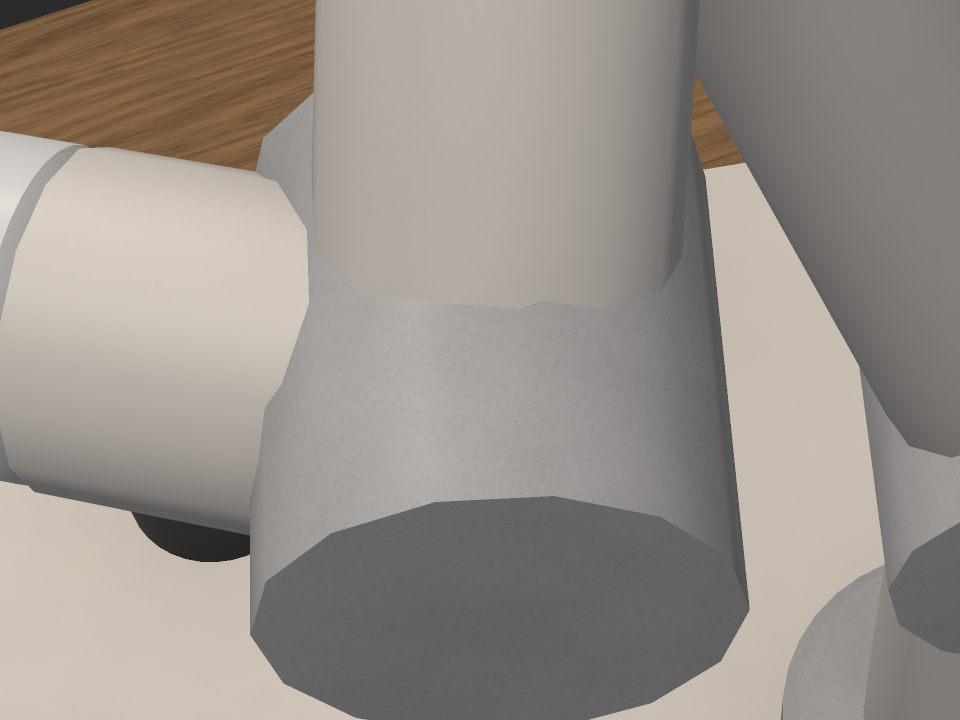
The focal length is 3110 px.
Question: How far away does the surface at x=883, y=661 sit from the point where this was shot (centimetres)?
Answer: Approx. 74.4 centimetres.

Question: i need the depth for the surface at x=635, y=208
[centimetres]
Answer: Approx. 44.9 centimetres.

Question: What depth would a depth sensor at the camera report for the surface at x=910, y=668 (centimetres)?
Answer: Approx. 72.7 centimetres.

Question: how far away is the surface at x=894, y=719 from the camera in this shot
[centimetres]
Answer: Approx. 75.3 centimetres.

Question: Check: the surface at x=764, y=17 nearer than 110 centimetres to camera? (Y/N)
Answer: Y.

Question: Camera distance of the surface at x=533, y=48 (centimetres)?
Answer: Approx. 43.2 centimetres.

Question: How far into the scene is the surface at x=947, y=683, counting from the camera (centimetres)?
Answer: Approx. 71.8 centimetres.

